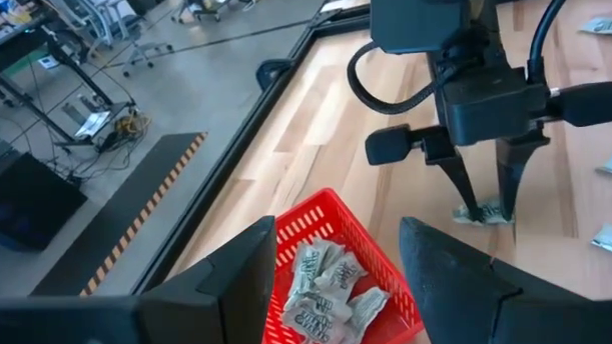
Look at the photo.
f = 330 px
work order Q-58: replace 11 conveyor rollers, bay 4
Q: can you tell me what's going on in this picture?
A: a robot gripper is pinching a small packet on a wooden table, near a basket with more packets in it, with an office chair and cables on the floor in the background.
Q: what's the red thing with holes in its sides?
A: it's a plastic basket.
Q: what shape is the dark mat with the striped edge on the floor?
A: a long rectangle
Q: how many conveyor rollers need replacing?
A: 11 conveyor rollers need replacing.
Q: Judge whether the surface at 43,209 lies more than 1.5 meters away from the camera.
A: Yes
Q: how far between the crumpled packets seen at 327,290 and the surface at 369,85
In meters, please.
A: 0.34
